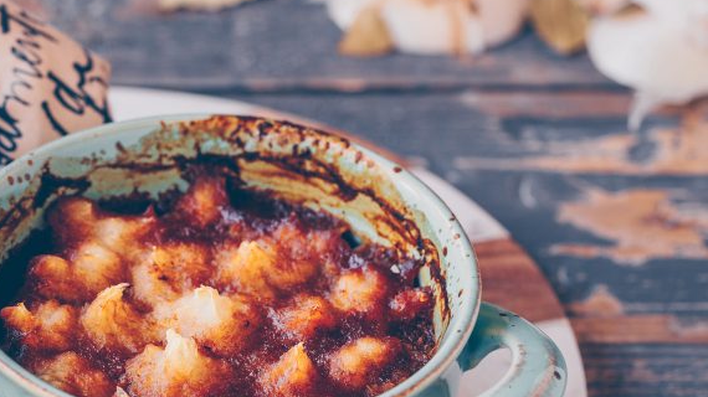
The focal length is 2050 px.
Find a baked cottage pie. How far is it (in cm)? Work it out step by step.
Location: (216, 309)
Edge pixels: (8, 305), (432, 320)
Size in the image = √((432 − 8)² + (320 − 305)²) = 424 px
True size ≈ 10.4 cm
Distance from the camera = focal length × true size / size in the image = 2050 × 10.4 / 424 = 50.3 cm
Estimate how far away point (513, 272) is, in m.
0.588
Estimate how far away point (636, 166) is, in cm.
69.5
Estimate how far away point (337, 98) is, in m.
0.729
